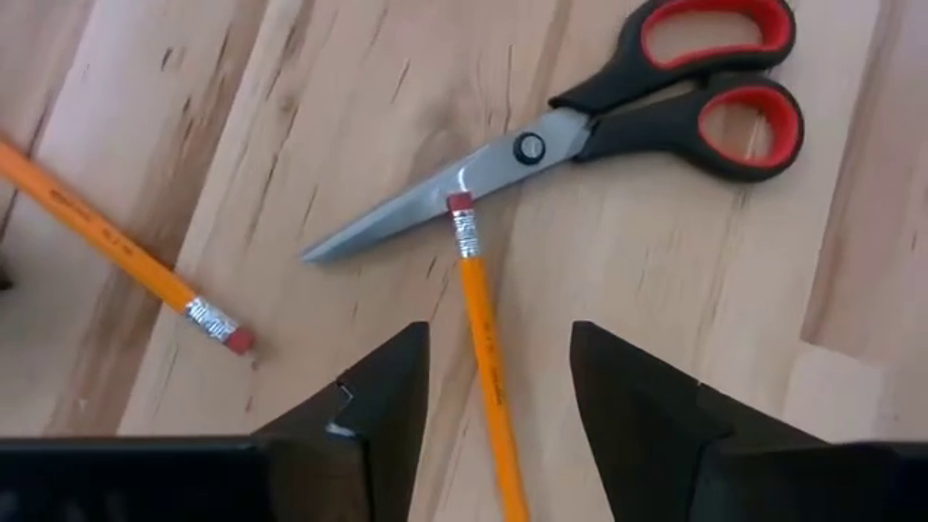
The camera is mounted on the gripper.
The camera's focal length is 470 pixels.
Where does the pencil seen at x=218, y=326 sit, left or right, with respect to the gripper?
To bring the tool in line with the pencil seen at x=218, y=326, nudge it left.
Estimate depth: the pencil seen at x=218, y=326. Roughly is fine.
The pencil seen at x=218, y=326 is at a depth of 13 cm.
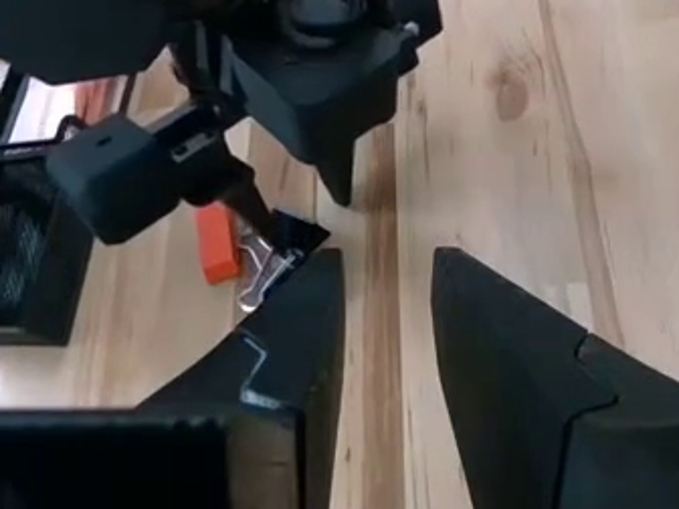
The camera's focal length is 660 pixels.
Where does the small orange eraser seen at x=221, y=257 sit, left or right, with respect to the gripper?
To bring the tool in line with the small orange eraser seen at x=221, y=257, nudge it left.
Estimate depth: the small orange eraser seen at x=221, y=257. Roughly is fine.
The small orange eraser seen at x=221, y=257 is at a depth of 34 cm.
